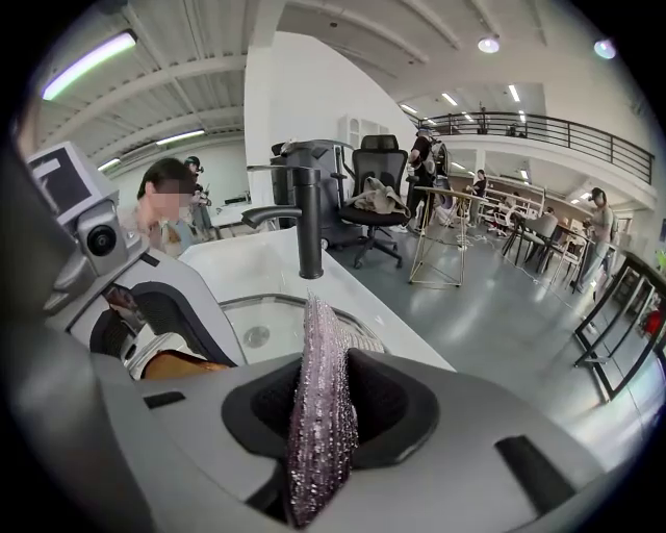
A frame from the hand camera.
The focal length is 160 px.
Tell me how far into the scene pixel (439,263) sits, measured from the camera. Somewhere near 1344 millimeters.
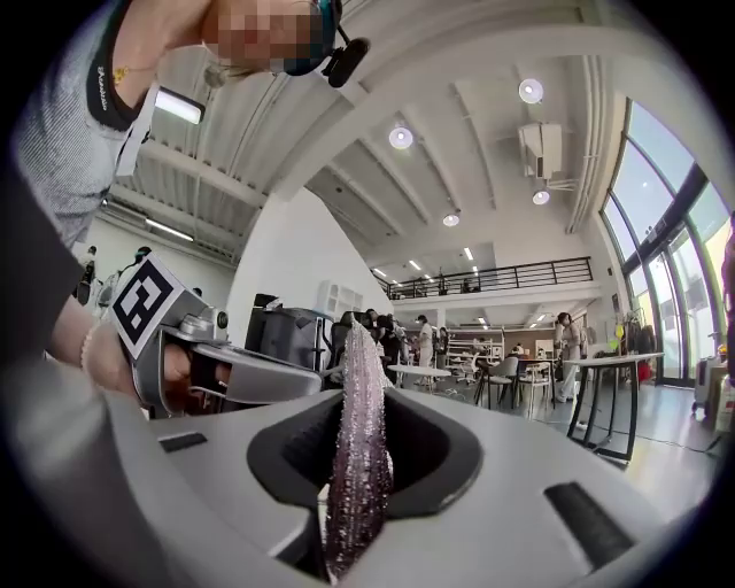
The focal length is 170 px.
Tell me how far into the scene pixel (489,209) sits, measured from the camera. Somewhere near 4666 millimeters.
